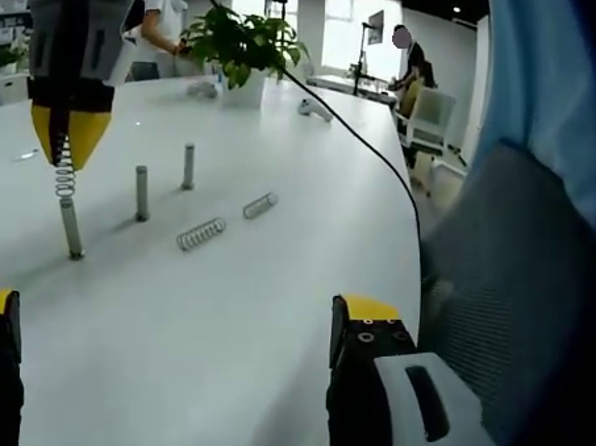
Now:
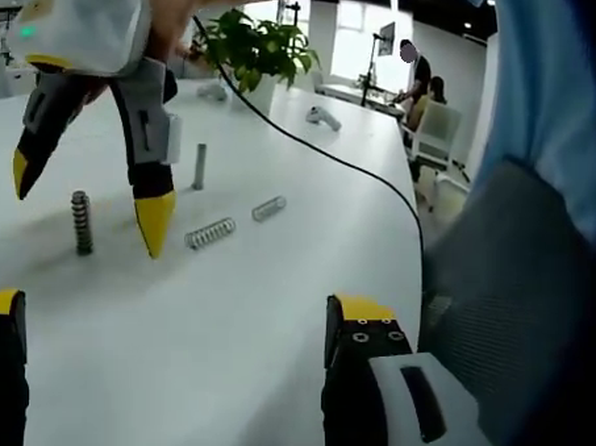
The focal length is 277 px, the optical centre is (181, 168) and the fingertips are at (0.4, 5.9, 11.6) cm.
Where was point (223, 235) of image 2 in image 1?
[213, 235]
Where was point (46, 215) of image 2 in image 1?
[38, 222]
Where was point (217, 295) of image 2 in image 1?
[209, 296]
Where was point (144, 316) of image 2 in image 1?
[137, 319]
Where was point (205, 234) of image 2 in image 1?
[195, 235]
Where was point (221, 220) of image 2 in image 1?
[212, 220]
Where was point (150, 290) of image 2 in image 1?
[144, 292]
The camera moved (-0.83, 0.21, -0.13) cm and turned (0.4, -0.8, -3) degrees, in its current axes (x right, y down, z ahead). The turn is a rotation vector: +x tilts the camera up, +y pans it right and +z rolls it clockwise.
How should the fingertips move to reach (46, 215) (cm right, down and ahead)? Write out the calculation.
In image 1: (38, 222)
Lens distortion: too large to triangulate
Estimated depth ≈ 27.3 cm
Right of the camera ≈ -14.6 cm
Down from the camera ≈ 5.0 cm
From the fingertips = (right, down, depth) − fingertips = (-14.6, 5.0, 27.3) − (0.4, 5.9, 11.6) = (-15.0, -0.9, 15.7) cm
Is that point where the fingertips would close? no
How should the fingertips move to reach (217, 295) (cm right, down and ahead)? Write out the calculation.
In image 1: (209, 296)
Lens distortion: too large to triangulate
Estimated depth ≈ 19.9 cm
Right of the camera ≈ 2.8 cm
Down from the camera ≈ 9.9 cm
From the fingertips = (right, down, depth) − fingertips = (2.8, 9.9, 19.9) − (0.4, 5.9, 11.6) = (2.4, 4.0, 8.3) cm
Is that point where the fingertips would close? no
